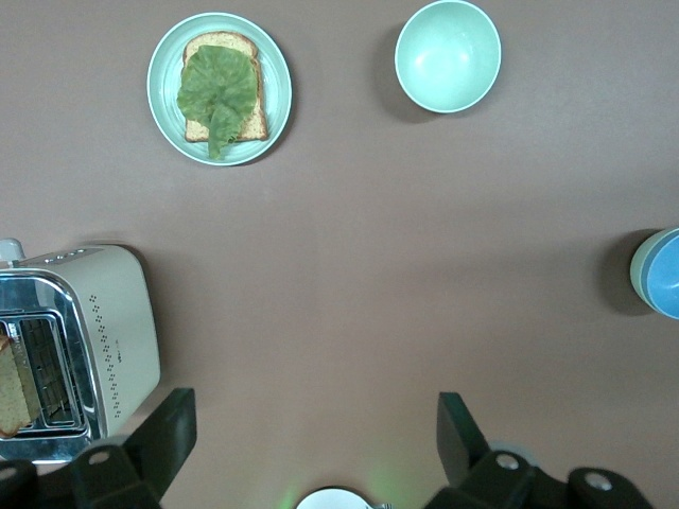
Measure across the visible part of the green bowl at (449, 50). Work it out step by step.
Actual size ≈ 13.4 cm
Edge pixels: (395, 56), (500, 56)
Size in pixels = 500 - 395 = 105 px
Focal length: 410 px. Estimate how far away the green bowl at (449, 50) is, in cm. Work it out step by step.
Distance = focal length · actual size / size in pixels = 410 · 13.4 / 105 = 52.3 cm
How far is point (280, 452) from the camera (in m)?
0.70
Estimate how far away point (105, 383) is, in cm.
50.8
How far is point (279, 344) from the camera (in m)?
0.66
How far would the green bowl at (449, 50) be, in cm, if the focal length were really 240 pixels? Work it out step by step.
Distance = focal length · actual size / size in pixels = 240 · 13.4 / 105 = 30.6 cm
